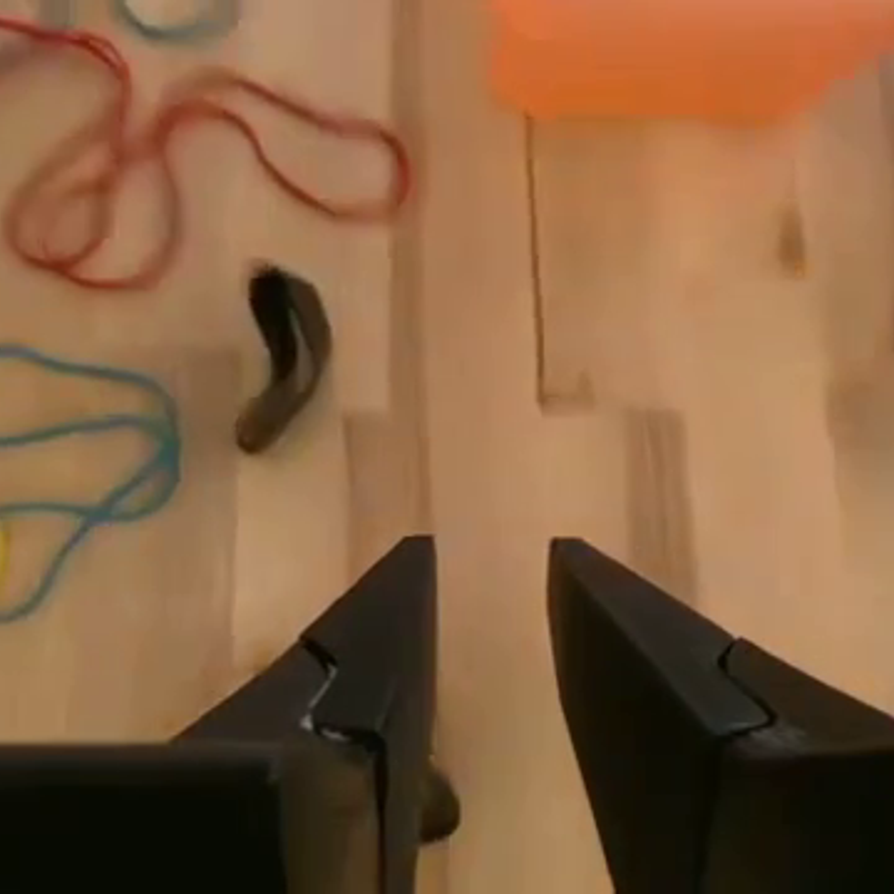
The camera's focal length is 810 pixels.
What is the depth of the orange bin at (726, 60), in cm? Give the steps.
Actual span ≈ 10.7 cm
Opposite edges: (495, 62), (872, 62)
Apparent span = 872 - 495 = 377 px
Distance = focal length * actual span / apparent span = 810 * 10.7 / 377 = 23.0 cm
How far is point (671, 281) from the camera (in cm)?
25.1
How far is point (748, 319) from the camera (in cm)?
24.9
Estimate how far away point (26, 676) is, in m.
0.218
